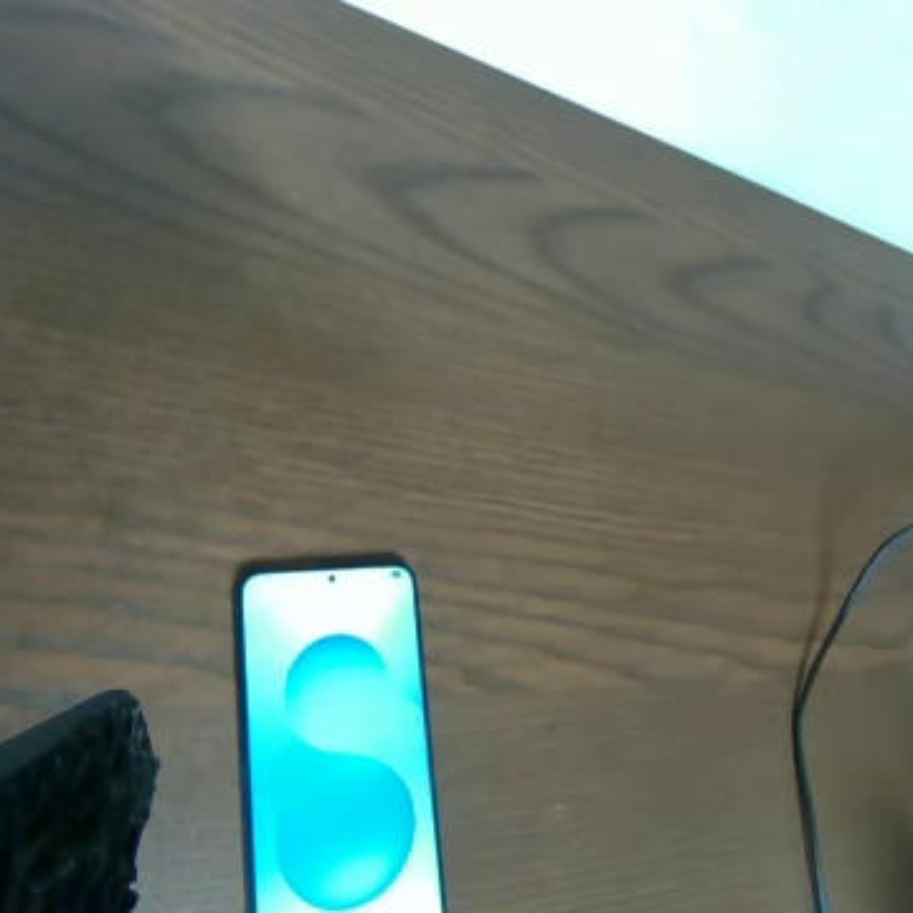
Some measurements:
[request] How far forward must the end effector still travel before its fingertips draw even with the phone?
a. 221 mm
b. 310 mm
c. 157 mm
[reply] c
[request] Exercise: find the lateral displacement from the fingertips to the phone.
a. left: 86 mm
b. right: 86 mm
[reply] a
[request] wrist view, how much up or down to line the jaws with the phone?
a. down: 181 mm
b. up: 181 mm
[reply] a
